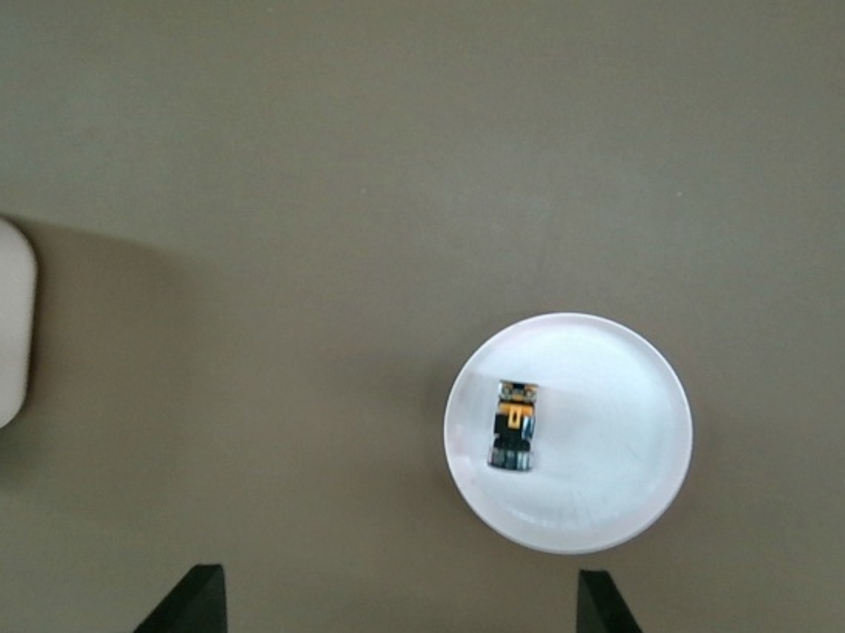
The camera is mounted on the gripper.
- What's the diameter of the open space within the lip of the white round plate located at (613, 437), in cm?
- 17.1 centimetres
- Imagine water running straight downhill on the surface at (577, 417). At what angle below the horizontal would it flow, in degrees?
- 1°
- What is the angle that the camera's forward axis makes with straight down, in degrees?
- 12°
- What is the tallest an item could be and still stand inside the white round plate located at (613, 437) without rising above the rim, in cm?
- 1.2 centimetres
